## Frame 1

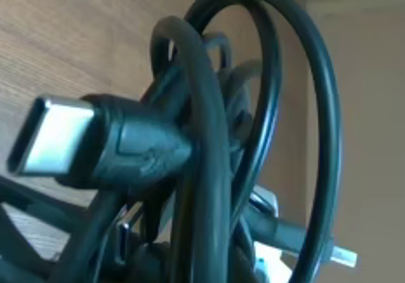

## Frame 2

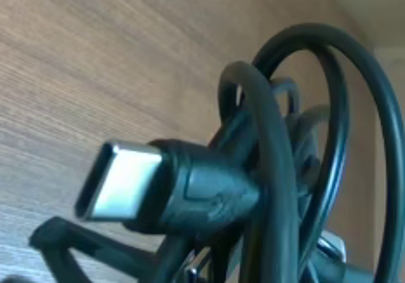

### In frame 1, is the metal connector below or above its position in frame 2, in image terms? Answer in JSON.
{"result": "above"}

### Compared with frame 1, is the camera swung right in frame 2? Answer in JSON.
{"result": "no"}

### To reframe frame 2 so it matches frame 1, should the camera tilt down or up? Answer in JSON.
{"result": "down"}

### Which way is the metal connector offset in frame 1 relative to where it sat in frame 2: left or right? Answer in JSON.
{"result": "left"}

